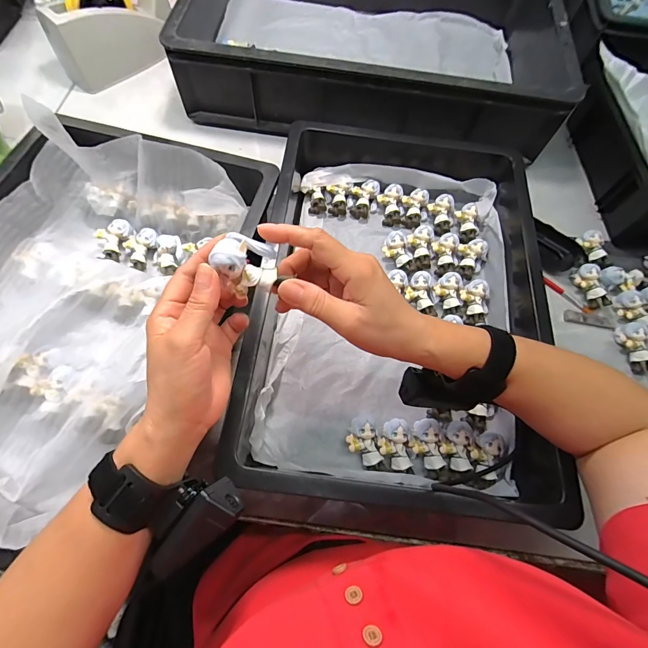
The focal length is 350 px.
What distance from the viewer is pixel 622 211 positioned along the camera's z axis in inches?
18.48

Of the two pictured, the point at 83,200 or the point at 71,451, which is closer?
the point at 71,451

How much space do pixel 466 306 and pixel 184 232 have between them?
1.261ft

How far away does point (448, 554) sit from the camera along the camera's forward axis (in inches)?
9.57

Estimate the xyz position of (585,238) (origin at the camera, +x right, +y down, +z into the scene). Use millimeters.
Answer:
(364, -119, 484)

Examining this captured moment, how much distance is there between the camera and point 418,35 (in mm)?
647

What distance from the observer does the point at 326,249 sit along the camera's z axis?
0.24m

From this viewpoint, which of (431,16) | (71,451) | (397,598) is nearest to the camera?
(397,598)

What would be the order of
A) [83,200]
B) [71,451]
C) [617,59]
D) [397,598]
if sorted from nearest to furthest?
[397,598] < [71,451] < [83,200] < [617,59]

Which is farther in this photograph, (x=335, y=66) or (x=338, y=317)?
(x=335, y=66)

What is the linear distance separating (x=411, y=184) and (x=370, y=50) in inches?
12.87

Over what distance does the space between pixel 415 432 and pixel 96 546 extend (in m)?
0.29

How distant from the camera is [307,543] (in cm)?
35.5

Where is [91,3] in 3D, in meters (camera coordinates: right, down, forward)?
(-0.342, -0.472, 0.512)

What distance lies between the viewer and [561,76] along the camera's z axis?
1.600ft

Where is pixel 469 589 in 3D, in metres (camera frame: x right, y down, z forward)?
(0.091, 0.166, 0.218)

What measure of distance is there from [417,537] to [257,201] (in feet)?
1.33

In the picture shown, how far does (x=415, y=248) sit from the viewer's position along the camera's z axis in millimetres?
481

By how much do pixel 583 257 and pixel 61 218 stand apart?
0.69 meters

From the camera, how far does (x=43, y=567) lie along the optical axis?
0.666 feet

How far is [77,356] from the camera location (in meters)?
0.37

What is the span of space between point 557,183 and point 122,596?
0.74m
